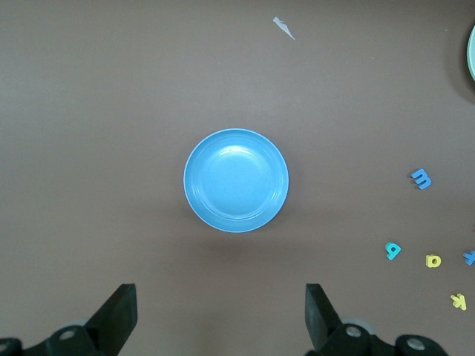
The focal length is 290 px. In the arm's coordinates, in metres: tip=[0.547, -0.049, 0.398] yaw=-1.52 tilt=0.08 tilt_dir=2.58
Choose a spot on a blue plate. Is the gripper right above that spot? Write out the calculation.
Blue plate: pixel (236, 181)
Where the gripper would land: (243, 182)
Error right in the picture ≈ -0.014 m
Error up in the picture ≈ 0.002 m
Picture right, in the arm's axes = (cos(yaw), sin(yaw)) = (cos(-1.52), sin(-1.52)) = (0.051, -0.999)
Picture up, in the arm's axes = (-sin(yaw), cos(yaw)) = (0.999, 0.051)
Move = error right × picture right + error up × picture up = -0.014 × (0.051, -0.999) + 0.002 × (0.999, 0.051) = (0.001, 0.014) m
Target = tip + move = (0.547, -0.049) + (0.001, 0.014) = (0.548, -0.035) m
Length of the move = √(0.001² + 0.014²) = 0.014 m
Lined up (within 0.02 m)? 0.014 < 0.02, so yes
